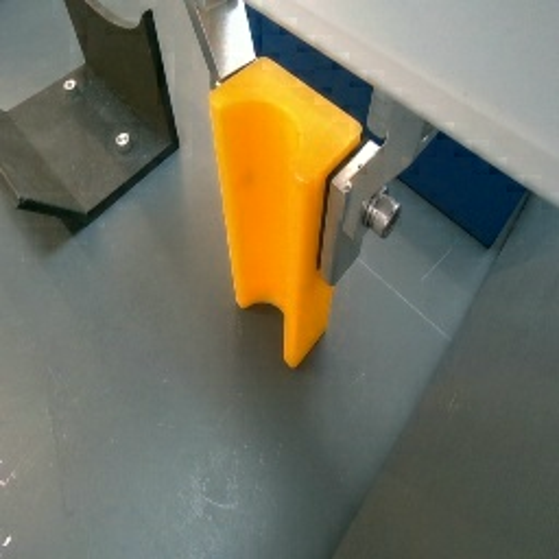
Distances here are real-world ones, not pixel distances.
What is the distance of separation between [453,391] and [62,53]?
375mm

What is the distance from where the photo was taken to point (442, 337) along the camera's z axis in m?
0.19

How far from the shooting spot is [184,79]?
294 millimetres

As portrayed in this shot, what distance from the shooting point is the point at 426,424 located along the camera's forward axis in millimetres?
154

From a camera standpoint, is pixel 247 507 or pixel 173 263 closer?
pixel 247 507

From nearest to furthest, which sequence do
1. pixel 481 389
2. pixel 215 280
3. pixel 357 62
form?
1. pixel 357 62
2. pixel 481 389
3. pixel 215 280

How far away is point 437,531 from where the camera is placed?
4.73 inches

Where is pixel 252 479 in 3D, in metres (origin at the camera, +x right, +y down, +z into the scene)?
(-0.010, 0.070, 0.159)

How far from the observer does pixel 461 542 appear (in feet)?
0.37

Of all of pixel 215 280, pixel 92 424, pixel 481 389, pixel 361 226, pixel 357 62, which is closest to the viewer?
pixel 357 62

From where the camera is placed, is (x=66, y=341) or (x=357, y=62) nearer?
(x=357, y=62)

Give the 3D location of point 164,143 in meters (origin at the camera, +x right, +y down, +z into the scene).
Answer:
(-0.079, -0.075, 0.249)

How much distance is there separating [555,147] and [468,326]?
137 millimetres

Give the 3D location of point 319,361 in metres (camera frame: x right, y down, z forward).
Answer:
(0.025, 0.033, 0.184)

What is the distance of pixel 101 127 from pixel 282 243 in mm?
180

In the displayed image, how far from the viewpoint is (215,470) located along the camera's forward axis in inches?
6.32

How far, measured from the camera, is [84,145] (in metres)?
0.25

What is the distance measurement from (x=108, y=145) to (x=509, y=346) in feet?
0.87

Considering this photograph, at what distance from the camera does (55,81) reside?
29.4cm

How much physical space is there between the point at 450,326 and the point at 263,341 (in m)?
0.11

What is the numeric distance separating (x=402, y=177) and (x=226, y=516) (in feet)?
0.64

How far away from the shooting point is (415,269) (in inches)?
8.24

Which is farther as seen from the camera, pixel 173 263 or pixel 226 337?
pixel 173 263
